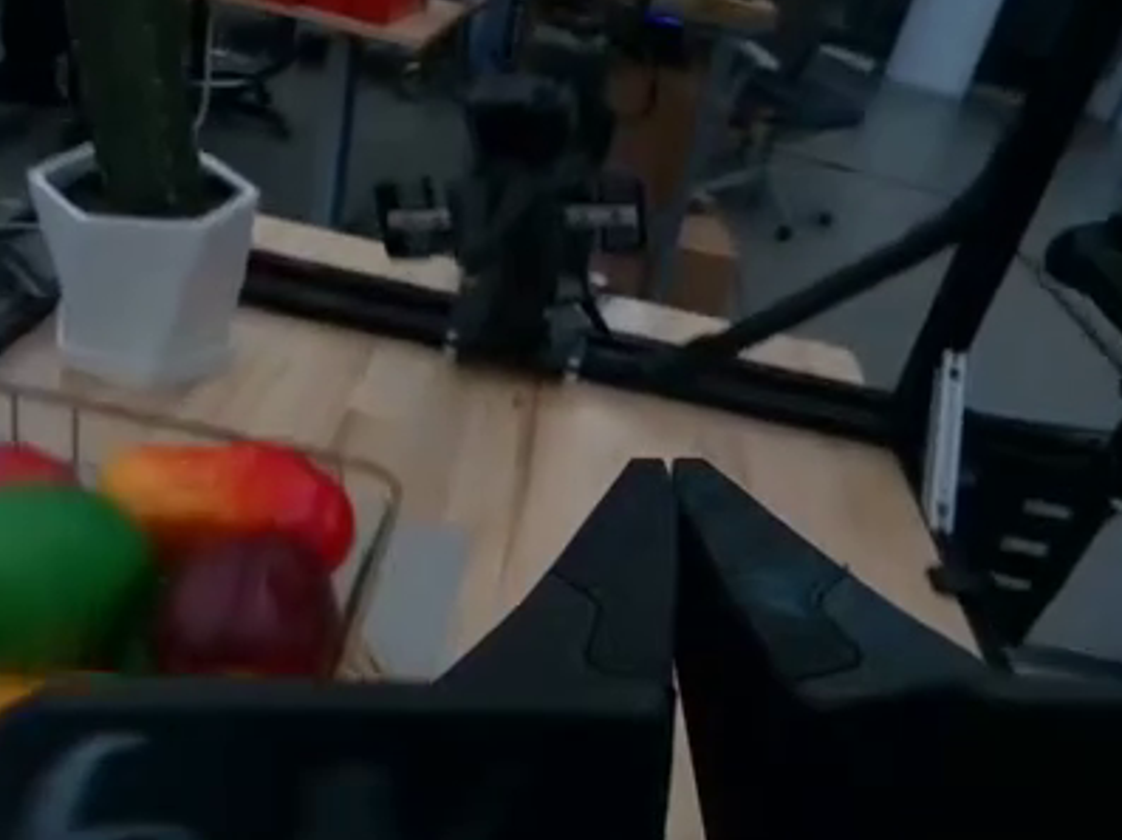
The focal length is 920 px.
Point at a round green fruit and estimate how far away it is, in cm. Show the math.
Pixel: (26, 569)
Edge pixels: (26, 487), (26, 668)
Apparent size = 668 − 487 = 181 px
Physical size ≈ 6.2 cm
Depth = focal length × physical size / apparent size = 920 × 6.2 / 181 = 31.5 cm
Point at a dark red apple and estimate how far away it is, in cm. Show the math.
Pixel: (252, 623)
Edge pixels: (163, 602), (338, 609)
Apparent size = √((338 − 163)² + (609 − 602)²) = 175 px
Physical size ≈ 5.9 cm
Depth = focal length × physical size / apparent size = 920 × 5.9 / 175 = 31.0 cm
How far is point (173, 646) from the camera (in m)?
0.301
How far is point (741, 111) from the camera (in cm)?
408.1
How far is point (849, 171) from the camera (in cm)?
495.6
